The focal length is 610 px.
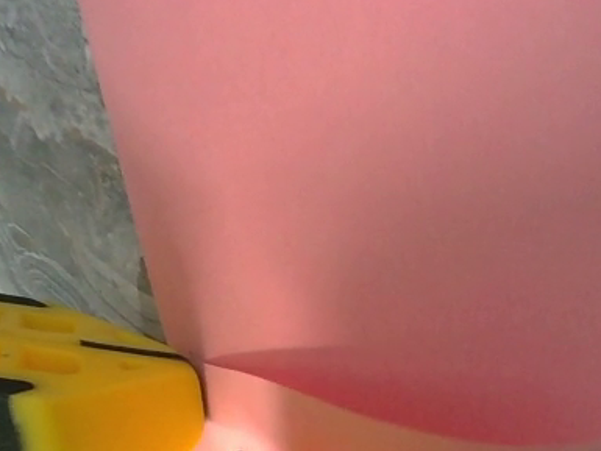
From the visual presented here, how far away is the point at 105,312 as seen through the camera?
0.14m

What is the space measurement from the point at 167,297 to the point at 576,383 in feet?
0.24

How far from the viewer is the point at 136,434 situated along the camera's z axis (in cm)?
9.7

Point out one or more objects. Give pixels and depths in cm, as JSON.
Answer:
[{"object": "paper", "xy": [414, 133], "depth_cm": 7.7}]

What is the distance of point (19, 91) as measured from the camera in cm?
14.2

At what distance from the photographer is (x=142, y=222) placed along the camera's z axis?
4.67 inches

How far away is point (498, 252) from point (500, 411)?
0.02 metres

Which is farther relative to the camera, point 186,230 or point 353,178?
point 186,230

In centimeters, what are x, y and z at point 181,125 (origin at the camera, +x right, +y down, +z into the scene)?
(-2.1, -1.7, 10.5)

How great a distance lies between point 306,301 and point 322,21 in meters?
0.04

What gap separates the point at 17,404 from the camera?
0.258ft

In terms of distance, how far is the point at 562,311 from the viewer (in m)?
0.07

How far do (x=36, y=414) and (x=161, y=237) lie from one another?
0.04m

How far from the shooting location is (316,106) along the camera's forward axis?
86 millimetres

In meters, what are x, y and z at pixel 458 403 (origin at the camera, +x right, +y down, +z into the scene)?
(0.020, 0.023, 0.080)

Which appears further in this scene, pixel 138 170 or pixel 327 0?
pixel 138 170

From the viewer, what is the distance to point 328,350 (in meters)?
0.09

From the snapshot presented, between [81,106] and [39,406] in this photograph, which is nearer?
[39,406]
